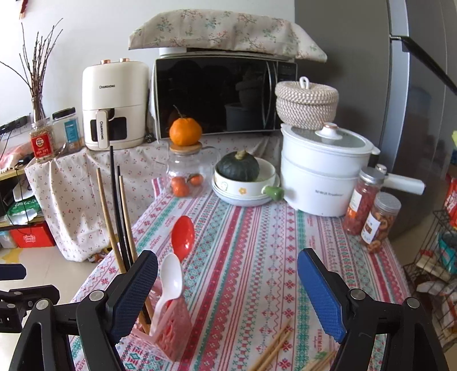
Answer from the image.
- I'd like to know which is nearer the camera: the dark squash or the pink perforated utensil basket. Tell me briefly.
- The pink perforated utensil basket.
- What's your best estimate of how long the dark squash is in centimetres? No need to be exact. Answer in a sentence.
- That's around 10 cm.
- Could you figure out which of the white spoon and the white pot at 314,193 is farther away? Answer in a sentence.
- The more distant is the white pot.
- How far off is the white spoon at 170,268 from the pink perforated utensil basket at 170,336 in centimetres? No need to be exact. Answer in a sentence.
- That's roughly 9 cm.
